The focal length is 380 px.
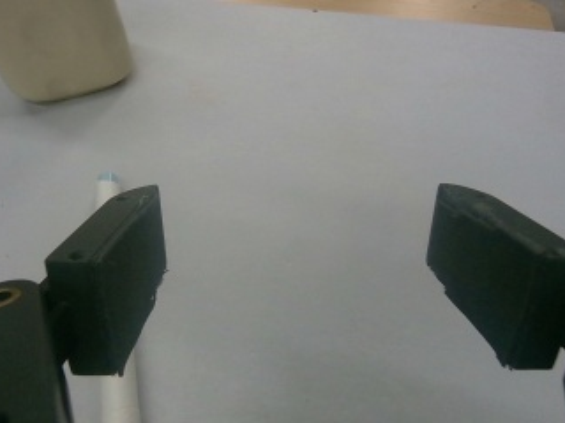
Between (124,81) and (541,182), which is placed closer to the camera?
(541,182)

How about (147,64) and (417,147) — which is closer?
(417,147)

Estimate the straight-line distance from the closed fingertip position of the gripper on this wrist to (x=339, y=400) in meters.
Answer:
0.070

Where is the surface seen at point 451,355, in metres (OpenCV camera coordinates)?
(0.066, 0.056, 0.152)

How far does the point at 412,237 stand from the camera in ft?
0.605

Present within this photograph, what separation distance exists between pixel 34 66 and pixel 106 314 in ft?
0.728

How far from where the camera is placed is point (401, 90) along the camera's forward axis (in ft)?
0.831

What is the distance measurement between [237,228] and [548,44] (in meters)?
0.265

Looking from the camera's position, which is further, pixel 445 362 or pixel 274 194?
pixel 274 194

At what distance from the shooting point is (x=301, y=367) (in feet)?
0.487

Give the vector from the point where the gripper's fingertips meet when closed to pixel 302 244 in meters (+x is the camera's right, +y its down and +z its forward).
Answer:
(0.005, 0.007, 0.070)

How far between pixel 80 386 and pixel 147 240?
0.302 ft

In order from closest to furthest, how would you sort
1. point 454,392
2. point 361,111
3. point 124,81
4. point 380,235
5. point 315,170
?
point 454,392, point 380,235, point 315,170, point 361,111, point 124,81

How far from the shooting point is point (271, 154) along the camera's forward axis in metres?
0.219

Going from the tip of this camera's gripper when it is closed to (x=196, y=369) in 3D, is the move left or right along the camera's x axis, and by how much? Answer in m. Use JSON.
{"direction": "left", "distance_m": 0.038}

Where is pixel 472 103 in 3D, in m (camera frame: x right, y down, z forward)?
(0.119, -0.068, 0.244)

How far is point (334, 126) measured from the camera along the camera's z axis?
233 mm

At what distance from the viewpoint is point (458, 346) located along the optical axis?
153mm

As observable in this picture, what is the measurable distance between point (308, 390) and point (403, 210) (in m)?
0.098

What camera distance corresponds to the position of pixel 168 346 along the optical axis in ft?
0.503

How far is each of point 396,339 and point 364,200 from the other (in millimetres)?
72

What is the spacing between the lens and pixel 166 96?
25.2cm

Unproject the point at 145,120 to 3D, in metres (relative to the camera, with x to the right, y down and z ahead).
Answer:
(-0.086, -0.057, 0.238)

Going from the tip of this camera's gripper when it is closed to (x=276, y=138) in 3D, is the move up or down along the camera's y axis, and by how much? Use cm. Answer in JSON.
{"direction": "up", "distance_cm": 5.2}

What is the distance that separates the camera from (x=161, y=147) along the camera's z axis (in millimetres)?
223

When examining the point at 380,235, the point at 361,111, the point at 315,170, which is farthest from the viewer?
the point at 361,111

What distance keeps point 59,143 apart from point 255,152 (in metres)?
0.120
